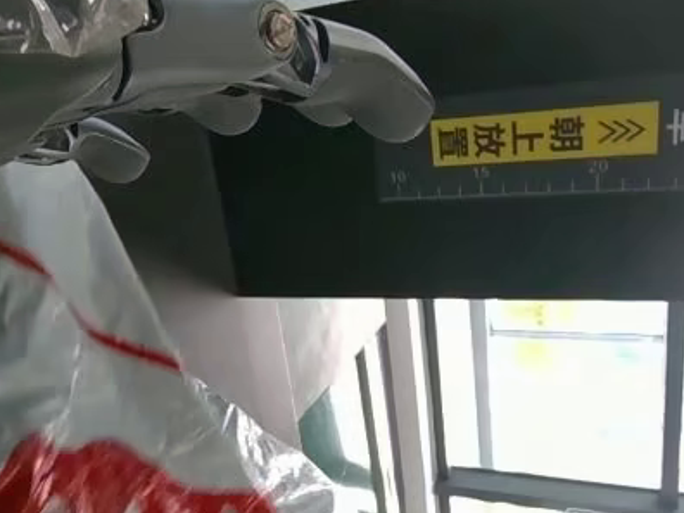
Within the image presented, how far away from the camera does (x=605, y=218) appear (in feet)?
1.14

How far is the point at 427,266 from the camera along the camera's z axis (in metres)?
0.38

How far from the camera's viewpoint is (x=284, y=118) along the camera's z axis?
1.245 ft

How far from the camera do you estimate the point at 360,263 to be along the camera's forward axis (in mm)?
392

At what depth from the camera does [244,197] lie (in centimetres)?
40.3

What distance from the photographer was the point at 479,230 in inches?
14.48

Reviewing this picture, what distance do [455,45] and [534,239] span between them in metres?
0.10

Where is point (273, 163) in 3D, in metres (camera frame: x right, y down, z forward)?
(-0.037, -0.048, 0.390)

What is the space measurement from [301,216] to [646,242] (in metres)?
0.16

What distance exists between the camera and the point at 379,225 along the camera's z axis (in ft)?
1.26

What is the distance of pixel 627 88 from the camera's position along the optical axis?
1.079ft

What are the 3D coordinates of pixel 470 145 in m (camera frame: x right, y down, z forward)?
(0.057, -0.050, 0.357)

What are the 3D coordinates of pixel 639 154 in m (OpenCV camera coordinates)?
(0.123, -0.042, 0.335)

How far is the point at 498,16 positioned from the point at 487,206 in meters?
0.08

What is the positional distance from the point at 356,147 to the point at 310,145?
0.02m

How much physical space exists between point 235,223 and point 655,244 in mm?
205

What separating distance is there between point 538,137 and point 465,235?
56mm

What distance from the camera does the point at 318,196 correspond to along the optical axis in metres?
0.39
